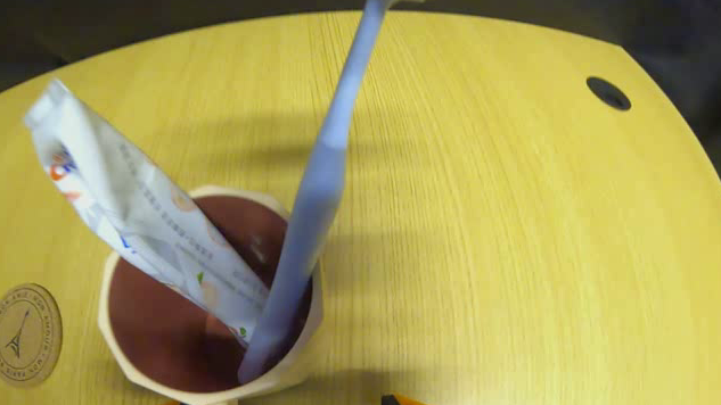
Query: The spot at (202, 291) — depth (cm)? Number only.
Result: 10.1
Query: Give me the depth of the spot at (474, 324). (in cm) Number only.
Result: 18.8
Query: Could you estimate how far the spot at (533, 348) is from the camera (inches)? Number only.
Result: 7.1
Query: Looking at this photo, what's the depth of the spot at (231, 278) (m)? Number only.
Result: 0.108
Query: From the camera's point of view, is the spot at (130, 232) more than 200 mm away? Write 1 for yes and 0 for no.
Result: 0
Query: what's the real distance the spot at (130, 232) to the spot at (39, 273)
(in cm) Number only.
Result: 21.6
